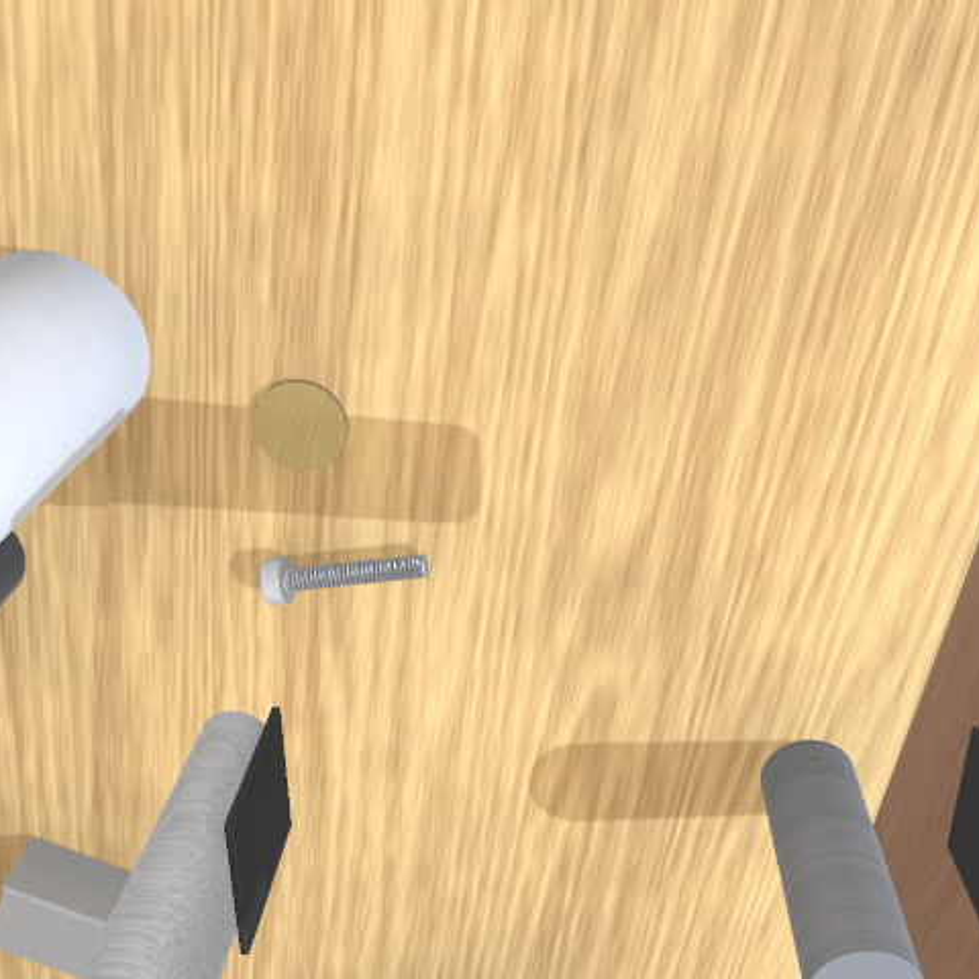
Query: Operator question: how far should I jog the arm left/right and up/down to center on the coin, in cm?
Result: Adjust 6.9 cm to the left and 1.8 cm up.
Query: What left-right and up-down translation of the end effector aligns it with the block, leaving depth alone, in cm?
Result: Move the gripper 14.5 cm to the left and 11.6 cm down.
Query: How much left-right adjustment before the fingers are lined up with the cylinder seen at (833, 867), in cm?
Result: 5.2 cm to the right, roughly.
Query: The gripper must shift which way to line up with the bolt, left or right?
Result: Going by the photo, left.
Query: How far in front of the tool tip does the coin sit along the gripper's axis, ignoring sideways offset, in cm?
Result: About 10.0 cm, forward only.
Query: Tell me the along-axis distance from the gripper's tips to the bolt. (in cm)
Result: Around 9.5 cm to go.
